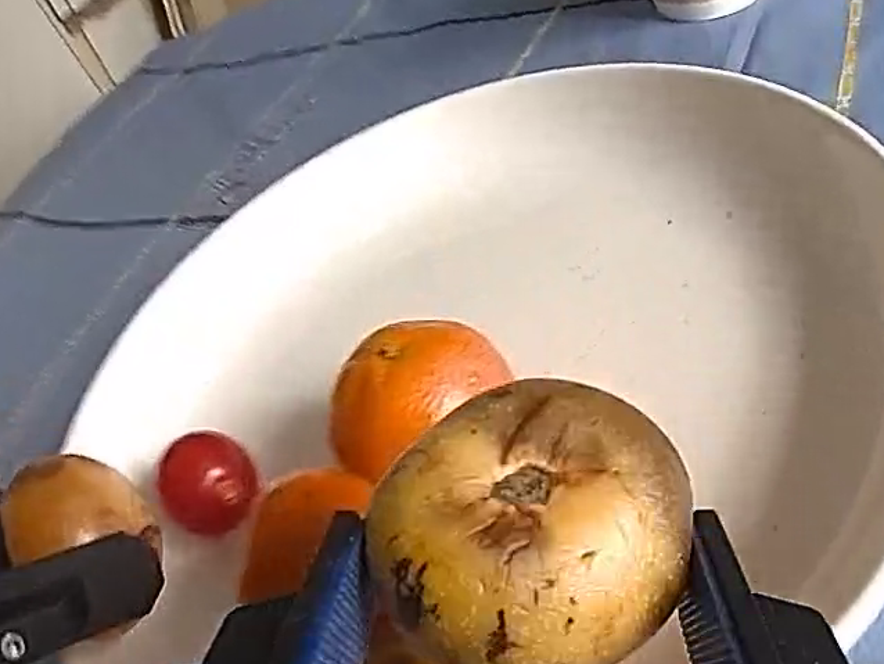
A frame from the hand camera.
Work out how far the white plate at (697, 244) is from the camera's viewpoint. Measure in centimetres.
25.2 centimetres
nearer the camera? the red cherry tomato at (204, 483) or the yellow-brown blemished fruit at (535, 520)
The yellow-brown blemished fruit
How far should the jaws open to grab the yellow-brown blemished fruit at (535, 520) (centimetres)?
4.4 centimetres
